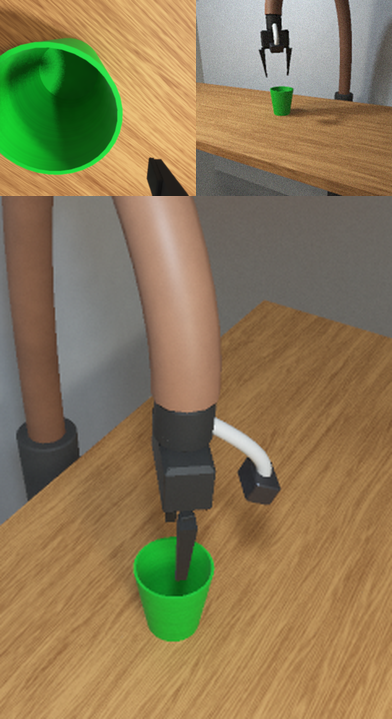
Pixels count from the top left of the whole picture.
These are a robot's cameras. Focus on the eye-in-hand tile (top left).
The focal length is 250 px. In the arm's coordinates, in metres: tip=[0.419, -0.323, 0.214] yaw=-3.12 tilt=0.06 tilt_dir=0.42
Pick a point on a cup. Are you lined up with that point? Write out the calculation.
Cup: at (50, 106)
Spot straight below the gripper: (85, 73)
Offset right in the picture ≈ -0.030 m
Offset up in the picture ≈ -0.025 m
Picture right, in the arm's axes = (cos(yaw), sin(yaw)) = (cos(-3.12), sin(-3.12)) = (-1.000, -0.022)
Picture up, in the arm's axes = (-sin(yaw), cos(yaw)) = (0.022, -1.000)
Move = offset right * picture right + offset up * picture up = -0.030 * (-1.000, -0.022) + (-0.025) * (0.022, -1.000) = (0.029, 0.026) m
Goal = tip + move = (0.419, -0.323) + (0.029, 0.026) = (0.448, -0.297) m
Length of the move = sqrt(0.029^2 + 0.026^2) = 0.039 m
Lined up (within 0.02 m)? 0.039 >= 0.02, so no
